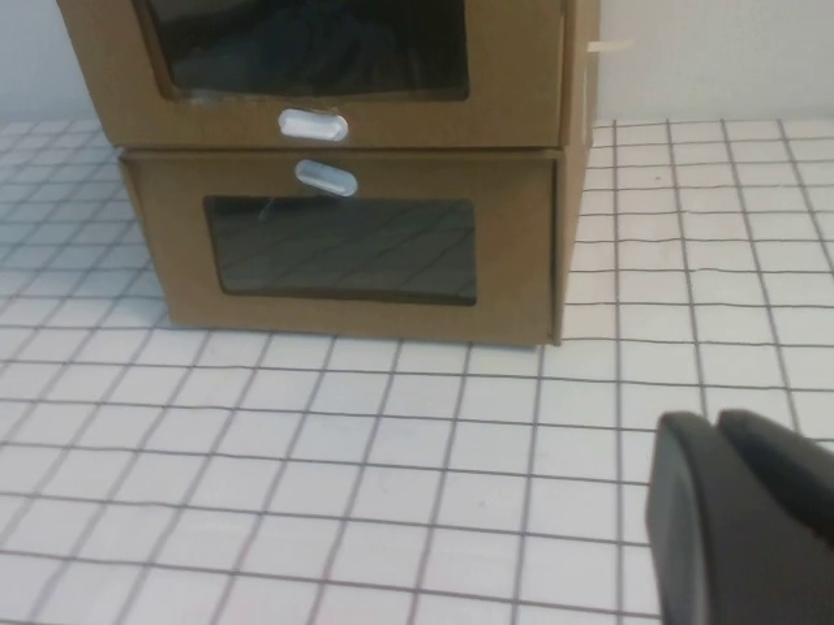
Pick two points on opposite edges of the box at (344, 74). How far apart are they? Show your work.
Actual size: about 26.9 cm
Edge pixels: (85, 74), (560, 74)
Size in the image = 560 - 85 = 475 px
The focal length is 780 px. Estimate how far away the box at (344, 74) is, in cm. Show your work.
Depth = focal length * actual size / size in the image = 780 * 26.9 / 475 = 44.2 cm
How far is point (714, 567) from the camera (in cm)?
7.6
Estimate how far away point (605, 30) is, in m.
0.703
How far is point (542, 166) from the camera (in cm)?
44.0
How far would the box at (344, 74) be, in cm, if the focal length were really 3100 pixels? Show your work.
Depth = focal length * actual size / size in the image = 3100 * 26.9 / 475 = 175.6 cm
